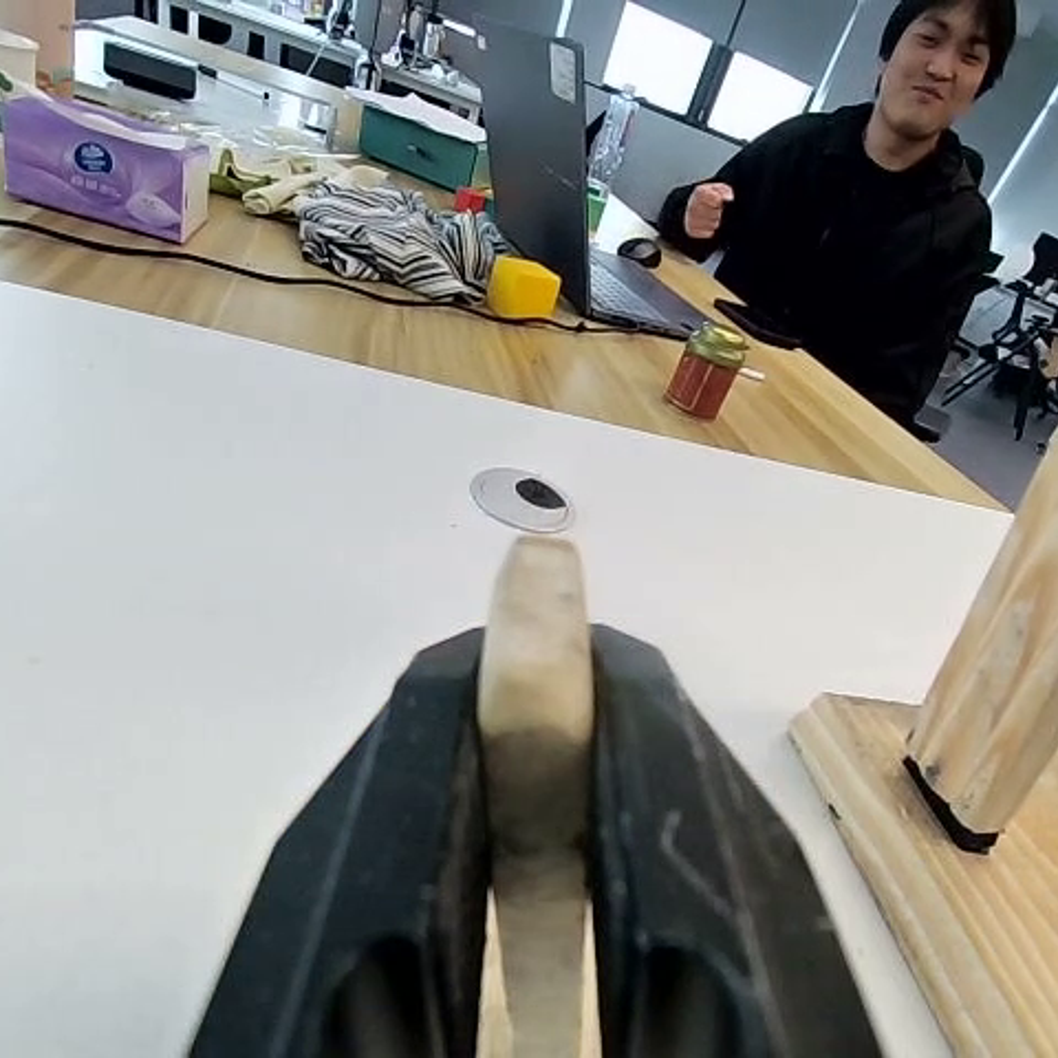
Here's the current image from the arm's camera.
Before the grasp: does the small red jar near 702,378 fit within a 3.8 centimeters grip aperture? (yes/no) no
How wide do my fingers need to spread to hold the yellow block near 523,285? 6.9 centimeters
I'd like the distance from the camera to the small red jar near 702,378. 56.3 centimeters
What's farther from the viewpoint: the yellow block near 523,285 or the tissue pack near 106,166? the yellow block
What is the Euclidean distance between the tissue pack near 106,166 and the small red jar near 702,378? 48.3 centimeters
